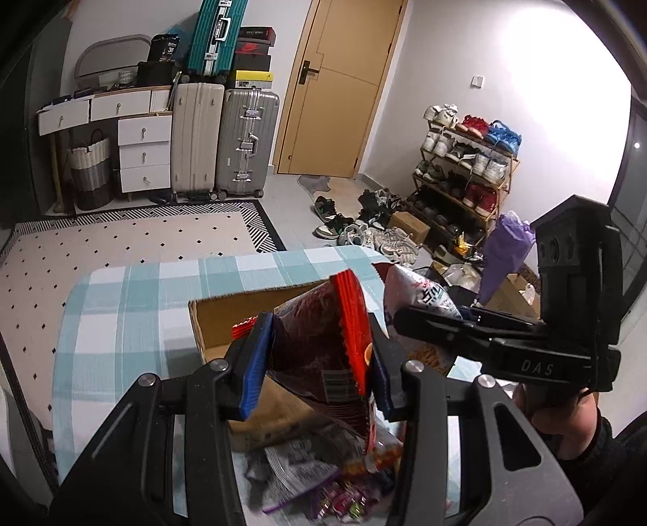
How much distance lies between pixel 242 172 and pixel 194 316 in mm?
1447

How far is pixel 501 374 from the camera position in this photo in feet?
0.297

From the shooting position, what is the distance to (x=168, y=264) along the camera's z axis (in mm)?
408

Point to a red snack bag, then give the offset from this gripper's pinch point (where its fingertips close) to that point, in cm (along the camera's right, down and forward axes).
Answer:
(324, 336), offset (0.3, -0.5, -4.2)

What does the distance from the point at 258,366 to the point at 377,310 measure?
393 millimetres

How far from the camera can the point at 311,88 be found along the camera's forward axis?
5.837 feet

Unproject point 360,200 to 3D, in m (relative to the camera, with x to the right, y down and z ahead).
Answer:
(0.362, -0.453, 2.031)

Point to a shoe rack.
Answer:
(465,174)

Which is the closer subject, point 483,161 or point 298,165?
point 483,161

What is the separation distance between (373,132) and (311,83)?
882 millimetres

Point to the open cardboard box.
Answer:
(210,320)

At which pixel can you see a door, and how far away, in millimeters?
(344, 81), 1844 millimeters

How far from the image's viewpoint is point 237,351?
0.281 feet

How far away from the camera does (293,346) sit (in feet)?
0.319

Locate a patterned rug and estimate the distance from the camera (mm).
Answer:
[121, 243], 991 mm

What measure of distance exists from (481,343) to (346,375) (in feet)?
0.269

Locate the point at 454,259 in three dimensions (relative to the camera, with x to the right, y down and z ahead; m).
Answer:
(0.694, 0.026, 1.128)

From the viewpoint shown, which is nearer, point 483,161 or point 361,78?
point 483,161

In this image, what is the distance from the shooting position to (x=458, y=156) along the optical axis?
1307mm

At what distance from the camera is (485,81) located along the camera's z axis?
1.198 m

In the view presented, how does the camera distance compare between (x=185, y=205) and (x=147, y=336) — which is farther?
(x=185, y=205)

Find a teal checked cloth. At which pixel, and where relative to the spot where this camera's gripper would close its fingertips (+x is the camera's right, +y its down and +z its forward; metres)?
(134, 308), offset (-0.292, 0.051, 0.182)

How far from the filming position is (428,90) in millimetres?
1670
